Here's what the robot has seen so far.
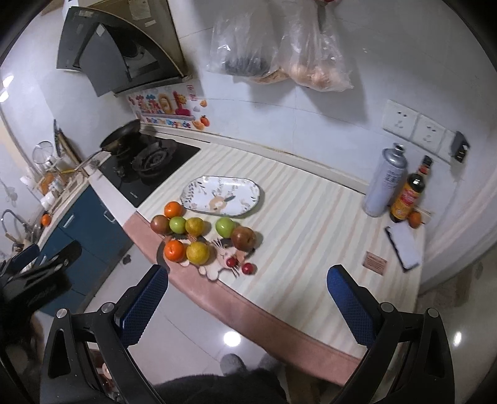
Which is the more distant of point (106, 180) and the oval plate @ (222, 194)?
point (106, 180)
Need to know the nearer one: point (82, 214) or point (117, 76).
point (117, 76)
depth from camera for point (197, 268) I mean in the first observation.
50.8cm
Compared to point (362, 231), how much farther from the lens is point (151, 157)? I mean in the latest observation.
36.0cm
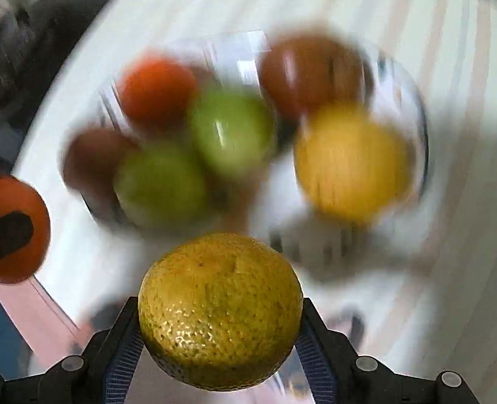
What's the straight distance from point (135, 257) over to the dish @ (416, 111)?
22.8cm
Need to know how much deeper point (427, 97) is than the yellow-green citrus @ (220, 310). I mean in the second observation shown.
10.6cm
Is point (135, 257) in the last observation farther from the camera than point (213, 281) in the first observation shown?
no
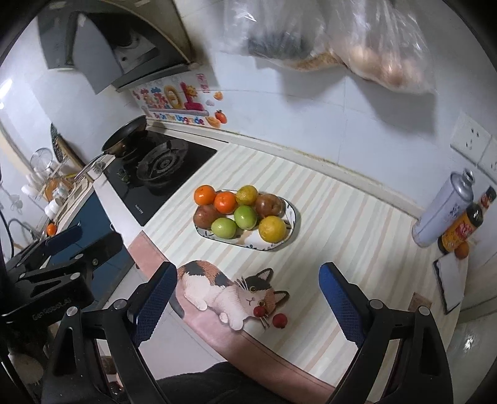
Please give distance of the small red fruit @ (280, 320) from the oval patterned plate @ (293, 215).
24.9cm
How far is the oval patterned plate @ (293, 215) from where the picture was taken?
46.2cm
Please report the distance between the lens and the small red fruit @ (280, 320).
34.3cm
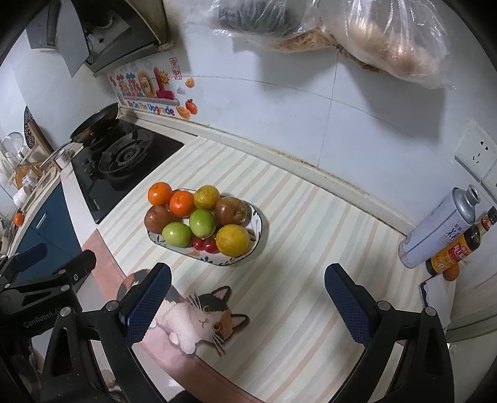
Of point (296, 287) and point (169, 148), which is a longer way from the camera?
point (169, 148)
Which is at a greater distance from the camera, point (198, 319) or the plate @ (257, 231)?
the plate @ (257, 231)
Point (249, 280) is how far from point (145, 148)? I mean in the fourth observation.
52.8cm
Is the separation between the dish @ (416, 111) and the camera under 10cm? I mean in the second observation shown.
no
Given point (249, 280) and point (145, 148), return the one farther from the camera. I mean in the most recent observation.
point (145, 148)
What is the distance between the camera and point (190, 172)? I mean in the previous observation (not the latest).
68.4cm
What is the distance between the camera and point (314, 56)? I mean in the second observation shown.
14.8cm
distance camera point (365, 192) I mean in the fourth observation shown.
39.5cm
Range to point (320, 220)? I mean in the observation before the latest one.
46.9cm
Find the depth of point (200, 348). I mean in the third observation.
97.9cm
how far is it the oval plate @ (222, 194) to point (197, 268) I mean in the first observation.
26.2cm
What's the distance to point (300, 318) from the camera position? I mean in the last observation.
30.6cm
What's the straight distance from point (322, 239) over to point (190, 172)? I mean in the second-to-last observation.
51.4cm
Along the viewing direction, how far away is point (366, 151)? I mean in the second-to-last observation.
39.6cm
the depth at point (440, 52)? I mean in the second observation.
18.4cm
